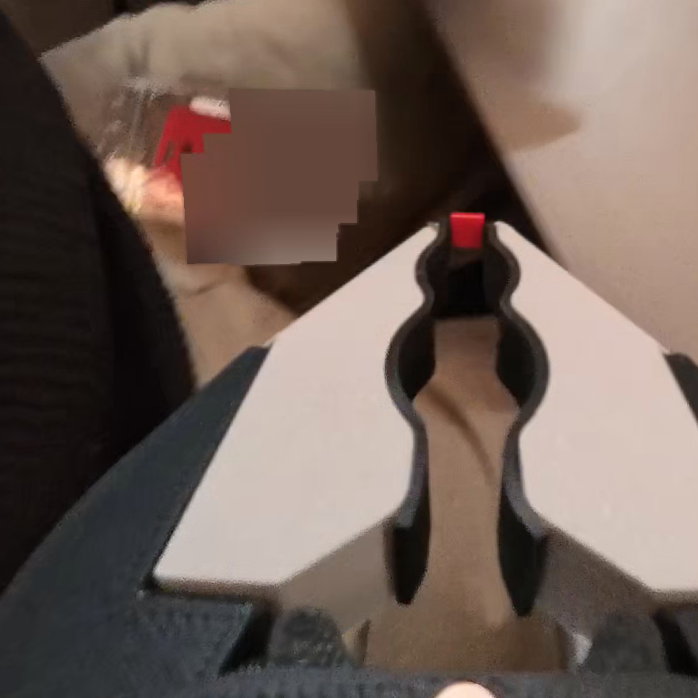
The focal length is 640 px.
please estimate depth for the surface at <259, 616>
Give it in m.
0.068 m
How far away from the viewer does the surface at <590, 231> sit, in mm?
181 mm
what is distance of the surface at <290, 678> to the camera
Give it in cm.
5.8 cm
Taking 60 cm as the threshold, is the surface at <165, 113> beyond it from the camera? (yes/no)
no
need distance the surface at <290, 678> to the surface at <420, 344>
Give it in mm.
55 mm
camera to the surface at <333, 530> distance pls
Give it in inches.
2.9 in
